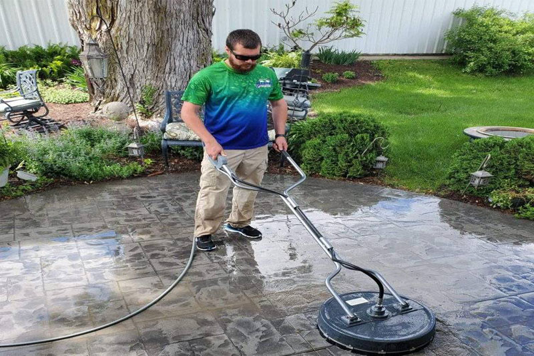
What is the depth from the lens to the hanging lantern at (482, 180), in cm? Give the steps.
Opposite edges: (469, 181), (493, 175)
Actual span across the view ~ 26.4 cm
Apparent span = sqrt((493 - 469)**2 + (181 - 175)**2) = 25 px
Focal length ~ 460 px
Distance = focal length * actual span / apparent span = 460 * 26.4 / 25 = 485.8 cm
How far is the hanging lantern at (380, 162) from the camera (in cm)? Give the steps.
Opposite edges: (382, 155), (378, 169)
Actual span across the view ~ 18.7 cm
Apparent span = sqrt((382 - 378)**2 + (169 - 155)**2) = 15 px
Distance = focal length * actual span / apparent span = 460 * 18.7 / 15 = 573.5 cm
